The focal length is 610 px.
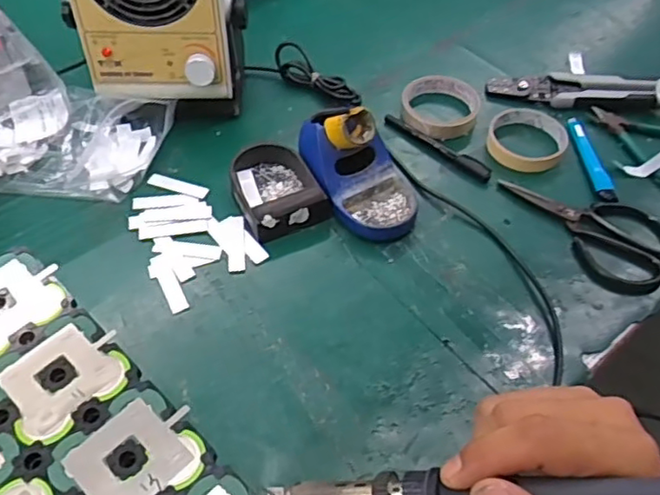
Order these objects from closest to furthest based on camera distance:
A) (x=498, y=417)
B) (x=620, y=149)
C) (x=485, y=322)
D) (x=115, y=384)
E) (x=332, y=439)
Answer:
(x=498, y=417)
(x=115, y=384)
(x=332, y=439)
(x=485, y=322)
(x=620, y=149)

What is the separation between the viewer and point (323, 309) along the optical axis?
1.767 ft

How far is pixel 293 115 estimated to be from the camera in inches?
27.20

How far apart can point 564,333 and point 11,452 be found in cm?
42.1

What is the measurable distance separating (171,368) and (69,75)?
1.290 feet

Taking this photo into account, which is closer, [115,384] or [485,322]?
[115,384]

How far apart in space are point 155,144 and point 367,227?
0.797 ft

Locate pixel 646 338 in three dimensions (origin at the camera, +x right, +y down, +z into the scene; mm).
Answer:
(673, 193, 1294)

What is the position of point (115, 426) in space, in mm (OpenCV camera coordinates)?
(-116, 97, 333)

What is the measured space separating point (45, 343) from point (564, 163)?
1.702 ft

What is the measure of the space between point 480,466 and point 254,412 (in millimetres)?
262

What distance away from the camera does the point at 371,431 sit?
472 mm

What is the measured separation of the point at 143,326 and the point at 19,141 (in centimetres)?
26.9

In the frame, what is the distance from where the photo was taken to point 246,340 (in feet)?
1.710

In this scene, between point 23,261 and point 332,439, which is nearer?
point 23,261

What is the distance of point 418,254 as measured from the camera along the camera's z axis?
573 mm

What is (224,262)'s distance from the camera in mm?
567

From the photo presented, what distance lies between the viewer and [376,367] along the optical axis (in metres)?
0.504

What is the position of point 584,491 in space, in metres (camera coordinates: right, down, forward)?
(0.102, 0.098, 0.245)

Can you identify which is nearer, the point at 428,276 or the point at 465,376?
the point at 465,376

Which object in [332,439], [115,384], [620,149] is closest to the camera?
[115,384]

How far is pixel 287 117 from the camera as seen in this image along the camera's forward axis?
0.690m

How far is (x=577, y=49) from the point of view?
74.6 cm
